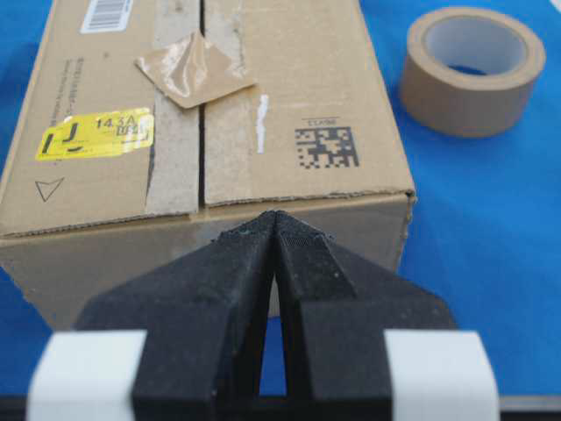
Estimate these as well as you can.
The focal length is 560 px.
> Point (291, 110) and point (503, 192): which of them is farther from the lens? Return JSON.
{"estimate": "point (503, 192)"}
> distance point (383, 35) and point (55, 41)
Use inches. Roughly is fine. Return JSON.
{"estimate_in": 12}
> I'm trying to figure out if point (383, 35) or point (514, 194) is closer to the camera. Which? Return JSON.
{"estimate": "point (514, 194)"}
> I want to know how far point (459, 94) is from the camera. Use inches. Roughly is fine. Return JSON.
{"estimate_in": 16}
> Taking depth into account, what's the distance between point (100, 23) and point (503, 192)? Use inches. Roughly is fine. Return JSON.
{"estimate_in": 12}
> Tell me how far into the scene point (55, 41) sits, measured from the camera. Use inches. Roughly is fine. Return JSON.
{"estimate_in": 14}
> What's the distance to point (100, 23) from the camera position? Use inches. Roughly is fine. Return JSON.
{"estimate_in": 14}
